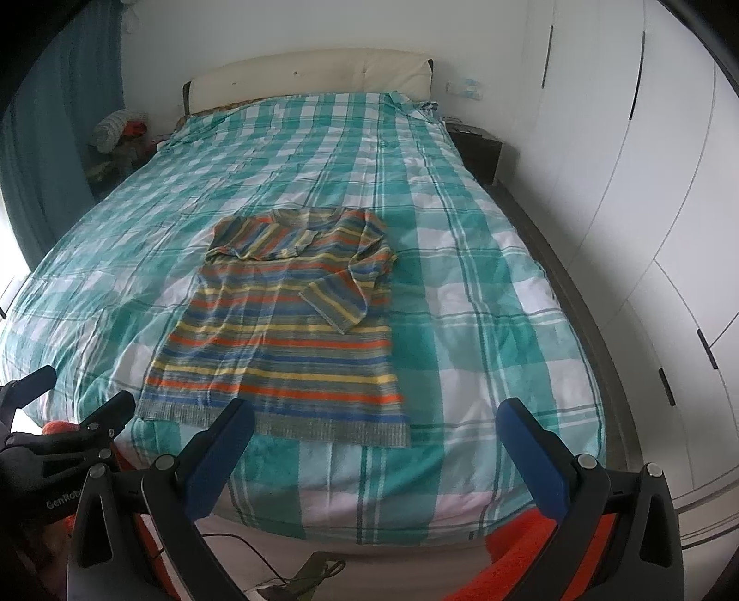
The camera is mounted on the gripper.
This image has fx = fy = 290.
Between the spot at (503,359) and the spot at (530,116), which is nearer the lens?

the spot at (503,359)

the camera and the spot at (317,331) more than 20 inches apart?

no

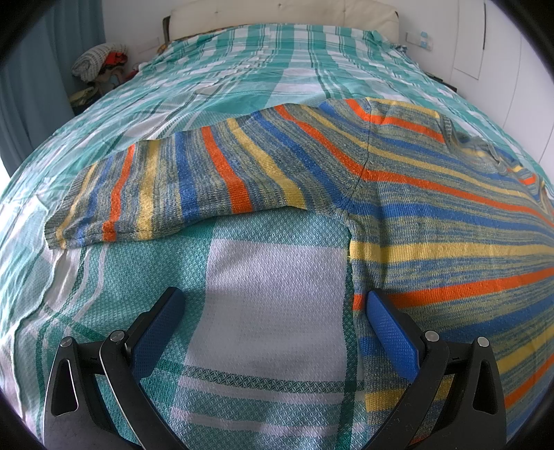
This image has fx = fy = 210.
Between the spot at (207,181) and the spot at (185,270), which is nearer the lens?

the spot at (185,270)

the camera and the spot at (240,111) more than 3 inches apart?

yes

